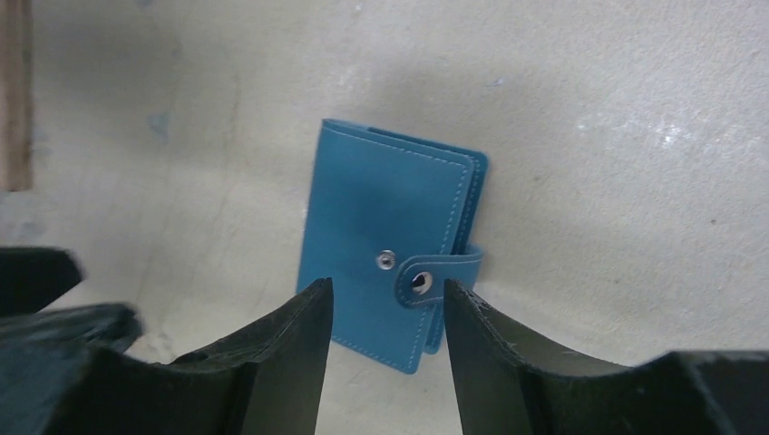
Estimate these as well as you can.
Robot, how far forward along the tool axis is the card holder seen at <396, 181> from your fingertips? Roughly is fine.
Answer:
4 cm
